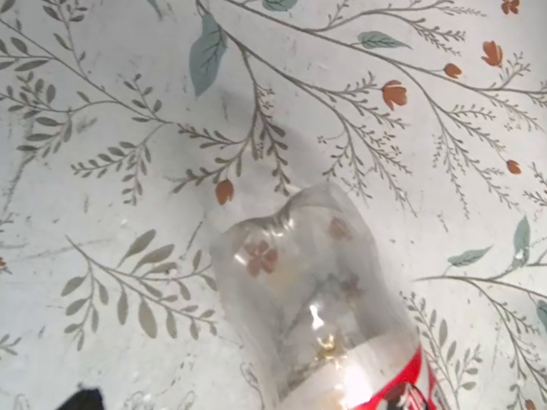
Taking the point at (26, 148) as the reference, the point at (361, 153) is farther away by 0.034 metres.
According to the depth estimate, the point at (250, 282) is 0.230 metres from the camera.
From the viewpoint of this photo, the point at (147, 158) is 0.231 metres away.
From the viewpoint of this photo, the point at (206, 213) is 0.233 metres away.
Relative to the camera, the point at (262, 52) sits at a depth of 0.249 metres.
